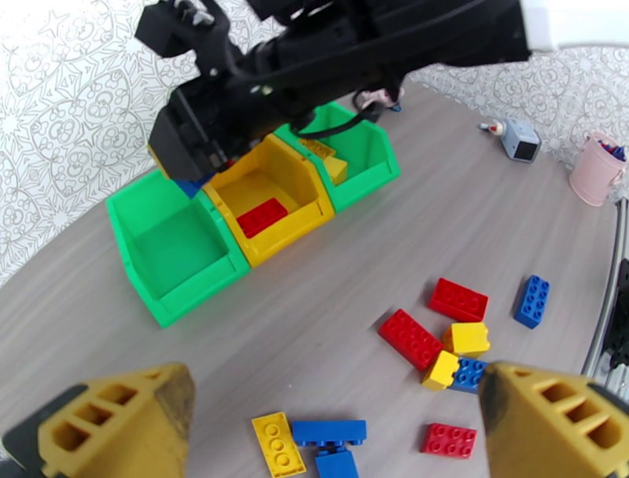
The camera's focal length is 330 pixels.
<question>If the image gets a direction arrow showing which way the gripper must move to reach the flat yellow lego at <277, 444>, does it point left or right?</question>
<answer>left</answer>
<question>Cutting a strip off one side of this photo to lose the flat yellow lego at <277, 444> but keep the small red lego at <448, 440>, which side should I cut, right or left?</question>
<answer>left</answer>
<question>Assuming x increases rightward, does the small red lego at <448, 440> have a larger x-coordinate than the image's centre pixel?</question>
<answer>yes</answer>
